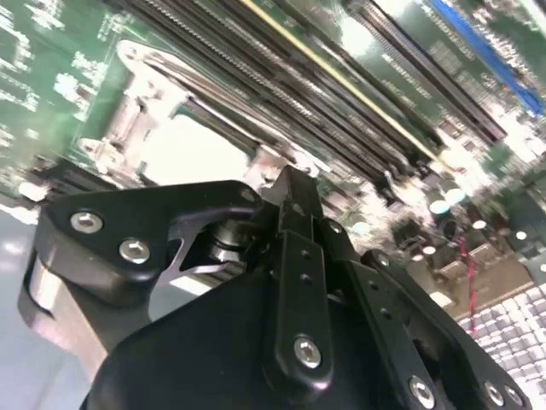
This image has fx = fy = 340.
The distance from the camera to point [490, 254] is 18.5 cm.
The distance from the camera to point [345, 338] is 8.1 cm.
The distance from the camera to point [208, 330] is 6.7 cm.
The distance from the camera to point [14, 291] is 16.9 cm.
